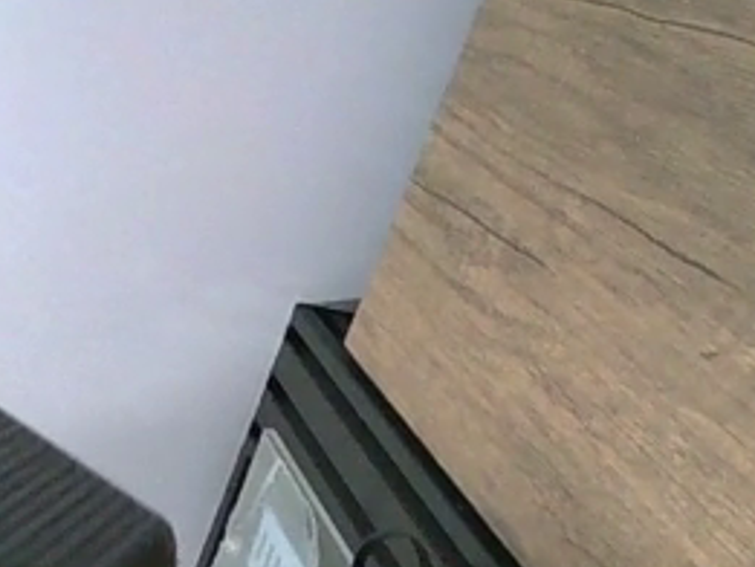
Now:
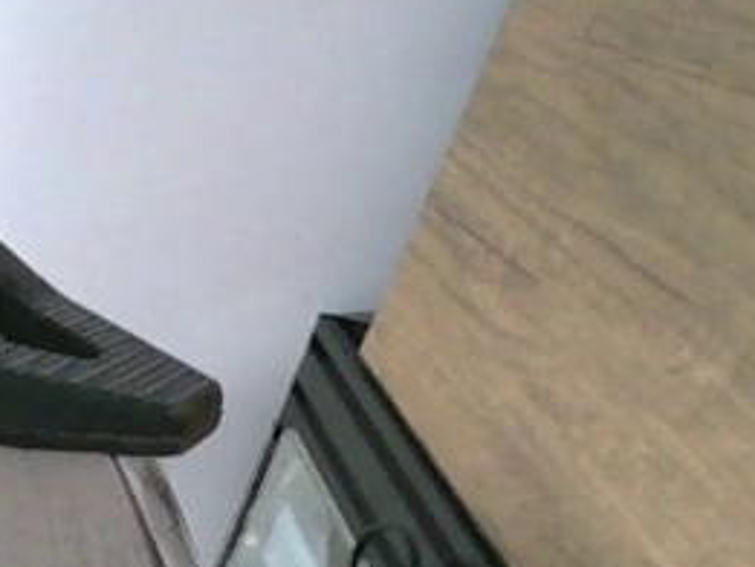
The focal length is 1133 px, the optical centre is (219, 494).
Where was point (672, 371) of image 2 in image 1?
[708, 357]
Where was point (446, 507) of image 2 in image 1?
[451, 508]
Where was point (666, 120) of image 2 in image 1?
[686, 82]
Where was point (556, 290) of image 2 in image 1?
[566, 272]
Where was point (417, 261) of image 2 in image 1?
[404, 245]
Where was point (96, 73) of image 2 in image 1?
[51, 52]
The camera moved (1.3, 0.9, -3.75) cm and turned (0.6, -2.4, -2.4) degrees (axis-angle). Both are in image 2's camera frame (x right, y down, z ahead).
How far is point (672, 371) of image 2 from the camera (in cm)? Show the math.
In image 1: (708, 357)
Lens distortion: small
With the camera's turn undone = (708, 357) rotated by (-0.6, 2.4, 2.4) degrees = (770, 388)
Disparity in x = 770 - 672 = 98 px
Pixels from centre = 770 - 219 = 551 px
Depth = (focal length * move right - pixels from centre * move ahead) / disparity = (1133 * 1.3 - 551 * (-3.75)) / 98 = (1472.9 - (-2066.25)) / 98 = 3539.15 / 98 = 36.1 cm
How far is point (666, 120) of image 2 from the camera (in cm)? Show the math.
In image 1: (686, 82)
Lens distortion: small
With the camera's turn undone = (686, 82) rotated by (-0.6, 2.4, 2.4) degrees = (758, 109)
Disparity in x = 758 - 666 = 92 px
Pixels from centre = 758 - 219 = 539 px
Depth = (focal length * move right - pixels from centre * move ahead) / disparity = (1133 * 1.3 - 539 * (-3.75)) / 92 = (1472.9 - (-2021.25)) / 92 = 3494.15 / 92 = 38.0 cm
